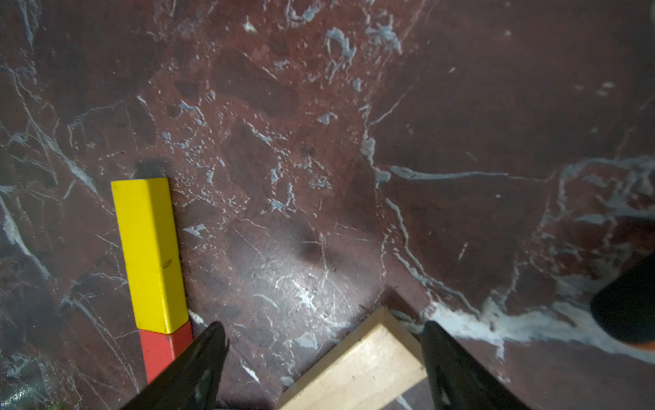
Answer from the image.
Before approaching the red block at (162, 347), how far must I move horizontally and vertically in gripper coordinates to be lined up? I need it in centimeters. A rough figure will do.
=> 10 centimeters to the left and 6 centimeters down
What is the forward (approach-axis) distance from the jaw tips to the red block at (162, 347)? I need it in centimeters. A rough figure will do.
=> 3 centimeters
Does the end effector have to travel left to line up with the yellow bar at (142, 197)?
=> Yes
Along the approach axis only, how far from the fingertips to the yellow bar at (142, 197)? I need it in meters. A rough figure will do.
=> 0.06 meters
